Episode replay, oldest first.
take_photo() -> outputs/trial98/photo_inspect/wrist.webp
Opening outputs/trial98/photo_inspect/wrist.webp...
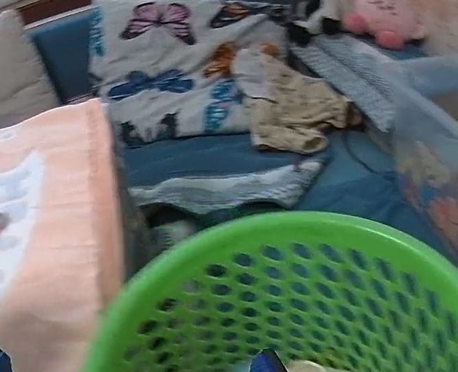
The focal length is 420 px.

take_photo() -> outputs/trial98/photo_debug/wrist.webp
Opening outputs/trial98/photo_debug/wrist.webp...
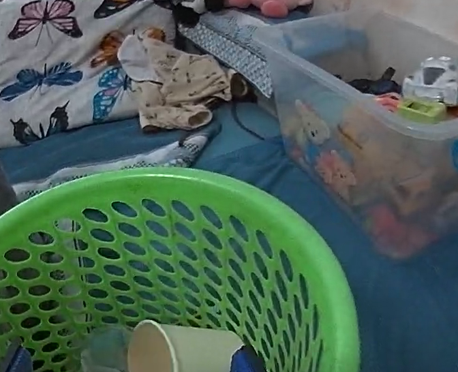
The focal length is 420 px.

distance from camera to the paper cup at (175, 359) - 11.1 inches
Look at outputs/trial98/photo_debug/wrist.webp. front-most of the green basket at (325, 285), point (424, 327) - the green basket at (325, 285)
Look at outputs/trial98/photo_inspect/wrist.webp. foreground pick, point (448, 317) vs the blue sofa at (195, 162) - point (448, 317)
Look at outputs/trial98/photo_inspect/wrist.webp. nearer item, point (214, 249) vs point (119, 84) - point (214, 249)
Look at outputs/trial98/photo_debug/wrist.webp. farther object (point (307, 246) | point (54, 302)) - point (54, 302)
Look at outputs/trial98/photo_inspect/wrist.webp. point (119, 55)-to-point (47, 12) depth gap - 9.3 inches
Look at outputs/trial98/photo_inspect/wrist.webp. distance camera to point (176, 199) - 35.1 inches
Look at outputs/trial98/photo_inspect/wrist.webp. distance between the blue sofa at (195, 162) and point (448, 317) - 31.8 inches
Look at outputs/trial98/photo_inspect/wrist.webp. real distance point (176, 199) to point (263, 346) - 21.5 inches
